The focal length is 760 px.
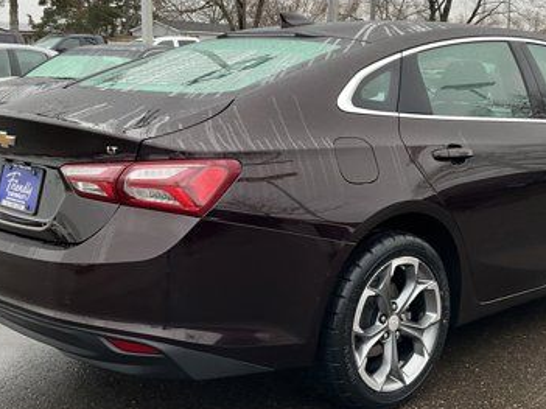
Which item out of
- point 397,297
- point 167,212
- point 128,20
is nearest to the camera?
point 167,212

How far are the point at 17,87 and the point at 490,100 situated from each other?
695 cm

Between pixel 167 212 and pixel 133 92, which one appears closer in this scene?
pixel 167 212

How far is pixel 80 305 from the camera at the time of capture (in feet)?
8.58

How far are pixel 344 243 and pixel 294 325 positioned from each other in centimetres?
35

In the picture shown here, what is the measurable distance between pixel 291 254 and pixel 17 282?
99 centimetres

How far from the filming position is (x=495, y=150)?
3.41m

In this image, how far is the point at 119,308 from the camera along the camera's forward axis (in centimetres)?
257

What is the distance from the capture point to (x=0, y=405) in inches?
129

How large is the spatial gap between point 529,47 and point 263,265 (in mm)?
2087

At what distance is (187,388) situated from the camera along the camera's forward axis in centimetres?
345

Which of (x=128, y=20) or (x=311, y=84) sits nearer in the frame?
(x=311, y=84)

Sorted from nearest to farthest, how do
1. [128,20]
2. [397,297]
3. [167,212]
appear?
1. [167,212]
2. [397,297]
3. [128,20]

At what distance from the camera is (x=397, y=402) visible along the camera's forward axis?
314 centimetres

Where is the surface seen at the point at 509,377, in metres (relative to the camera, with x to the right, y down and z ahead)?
(1.10, 0.81, 3.49)

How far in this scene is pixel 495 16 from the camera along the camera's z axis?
3072 centimetres

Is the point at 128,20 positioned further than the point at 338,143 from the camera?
Yes

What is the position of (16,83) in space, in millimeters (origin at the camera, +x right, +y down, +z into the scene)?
(-3142, -1493, 9577)

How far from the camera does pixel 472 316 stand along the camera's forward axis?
3470 mm

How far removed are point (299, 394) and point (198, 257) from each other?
1111mm

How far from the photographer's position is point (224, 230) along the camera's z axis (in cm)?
258

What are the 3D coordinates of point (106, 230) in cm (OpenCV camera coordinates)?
(-55, 9, 259)

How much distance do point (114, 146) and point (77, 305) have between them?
0.55 m
